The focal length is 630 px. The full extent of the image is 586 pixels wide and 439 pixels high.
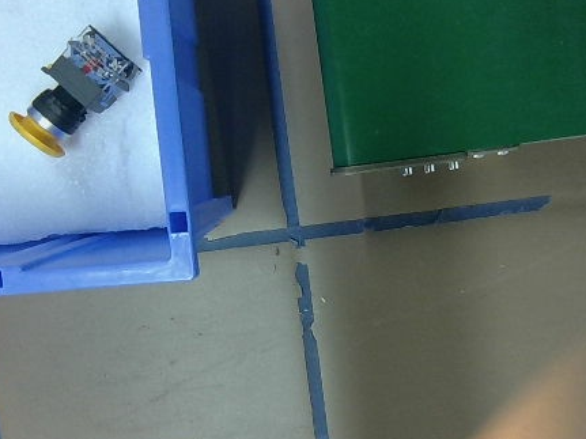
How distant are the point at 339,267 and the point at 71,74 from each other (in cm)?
21.7

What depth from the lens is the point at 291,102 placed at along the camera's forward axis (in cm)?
45.0

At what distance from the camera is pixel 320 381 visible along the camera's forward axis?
0.465m

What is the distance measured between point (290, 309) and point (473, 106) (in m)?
0.195

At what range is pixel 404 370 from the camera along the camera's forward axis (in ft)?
1.514

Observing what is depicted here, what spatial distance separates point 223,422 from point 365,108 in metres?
0.255

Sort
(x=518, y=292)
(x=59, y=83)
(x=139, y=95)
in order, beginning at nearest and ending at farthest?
(x=59, y=83) < (x=139, y=95) < (x=518, y=292)

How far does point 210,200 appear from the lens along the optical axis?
0.425 meters

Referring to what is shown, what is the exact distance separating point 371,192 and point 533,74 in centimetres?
13.8

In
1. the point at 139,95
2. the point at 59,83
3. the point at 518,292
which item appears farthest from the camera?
the point at 518,292

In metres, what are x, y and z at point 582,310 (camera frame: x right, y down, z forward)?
(0.214, 0.067, 0.452)

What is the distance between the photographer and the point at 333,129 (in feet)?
1.260

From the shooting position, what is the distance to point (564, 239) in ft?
1.471

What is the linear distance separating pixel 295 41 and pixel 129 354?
25.6cm

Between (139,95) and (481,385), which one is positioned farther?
(481,385)

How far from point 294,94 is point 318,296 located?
147 mm

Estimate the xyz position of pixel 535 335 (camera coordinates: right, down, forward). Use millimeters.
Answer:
(179, 86, 455)

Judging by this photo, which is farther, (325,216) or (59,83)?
(325,216)

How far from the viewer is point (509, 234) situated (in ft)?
1.476

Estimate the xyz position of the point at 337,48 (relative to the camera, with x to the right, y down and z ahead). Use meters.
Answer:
(0.027, -0.101, 0.374)

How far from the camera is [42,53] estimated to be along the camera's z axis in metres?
0.426

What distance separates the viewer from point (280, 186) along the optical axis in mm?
455

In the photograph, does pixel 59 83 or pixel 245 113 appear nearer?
pixel 59 83
